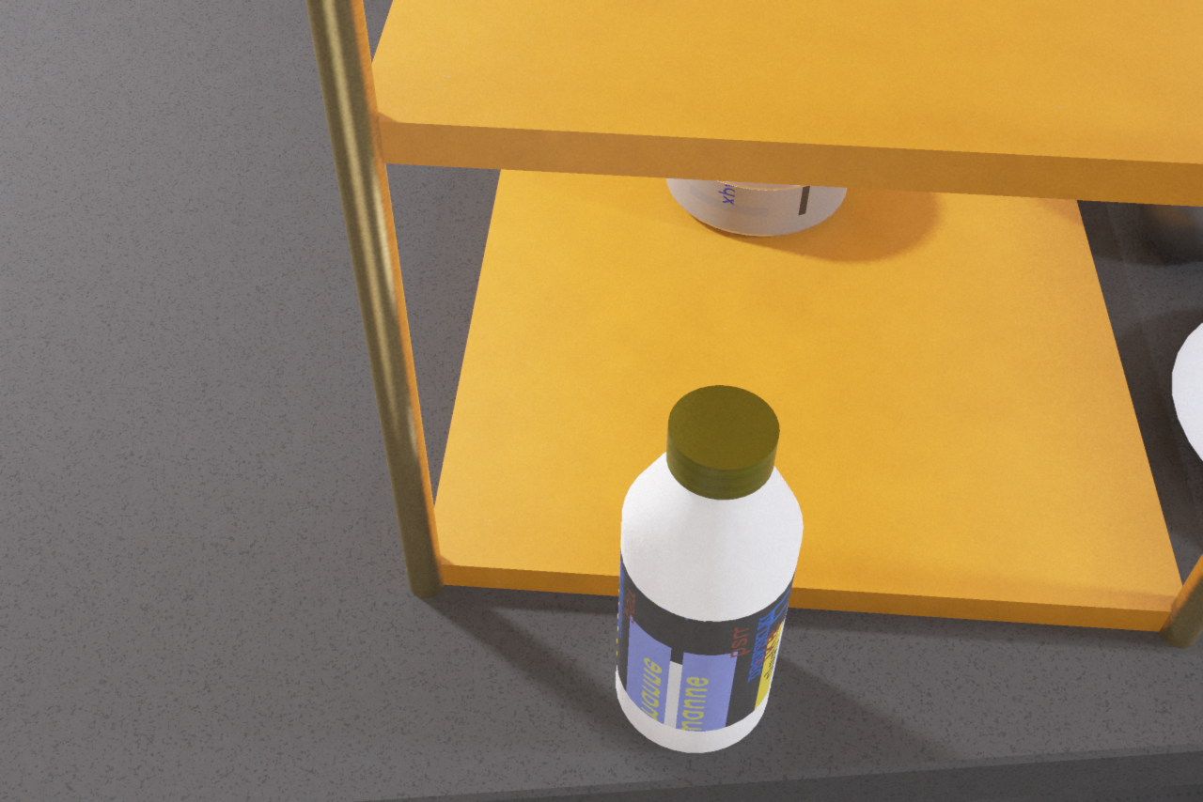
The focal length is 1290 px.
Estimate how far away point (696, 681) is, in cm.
39.5
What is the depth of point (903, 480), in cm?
49.2
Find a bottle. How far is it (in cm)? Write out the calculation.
Location: (706, 574)
Edge pixels: (620, 564), (794, 573)
Span in the image = sqrt((794 - 620)^2 + (573 - 564)^2) = 174 px
Actual span: about 5.0 cm
Depth = focal length * actual span / span in the image = 1290 * 5.0 / 174 = 37.1 cm
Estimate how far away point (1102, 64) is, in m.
0.342
